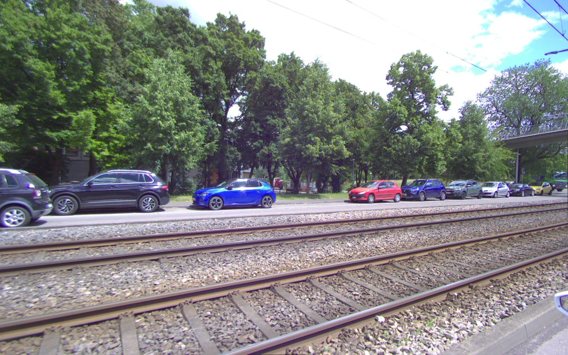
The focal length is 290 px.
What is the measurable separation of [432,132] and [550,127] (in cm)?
2892

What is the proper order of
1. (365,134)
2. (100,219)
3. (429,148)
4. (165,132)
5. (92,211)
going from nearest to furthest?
(100,219) < (92,211) < (165,132) < (429,148) < (365,134)

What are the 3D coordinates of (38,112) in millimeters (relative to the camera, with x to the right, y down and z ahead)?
(-13947, -3625, 16428)

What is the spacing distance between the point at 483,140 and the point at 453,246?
30.7 m

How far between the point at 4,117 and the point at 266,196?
11.6 metres

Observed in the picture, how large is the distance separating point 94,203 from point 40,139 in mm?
9779

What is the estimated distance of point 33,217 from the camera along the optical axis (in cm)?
781

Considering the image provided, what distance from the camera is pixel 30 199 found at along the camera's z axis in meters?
7.72

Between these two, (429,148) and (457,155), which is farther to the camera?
(457,155)

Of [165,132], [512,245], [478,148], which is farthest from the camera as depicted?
[478,148]

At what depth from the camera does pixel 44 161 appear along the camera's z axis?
75.6ft

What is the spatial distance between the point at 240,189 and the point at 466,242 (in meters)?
9.31

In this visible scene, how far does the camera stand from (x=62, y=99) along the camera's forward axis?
16563mm

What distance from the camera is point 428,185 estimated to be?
2141 centimetres

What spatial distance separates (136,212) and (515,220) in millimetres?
14799

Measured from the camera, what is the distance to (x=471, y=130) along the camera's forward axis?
33.2 m

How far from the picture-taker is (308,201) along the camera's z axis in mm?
17909

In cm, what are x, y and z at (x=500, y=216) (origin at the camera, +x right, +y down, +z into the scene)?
(929, 154, 1262)

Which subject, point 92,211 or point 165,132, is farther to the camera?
point 165,132

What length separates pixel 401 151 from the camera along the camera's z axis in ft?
79.7

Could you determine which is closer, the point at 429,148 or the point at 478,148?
the point at 429,148

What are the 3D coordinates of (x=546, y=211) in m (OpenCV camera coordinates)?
(13.58, 1.57, 15.20)

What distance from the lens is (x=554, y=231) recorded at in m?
9.42
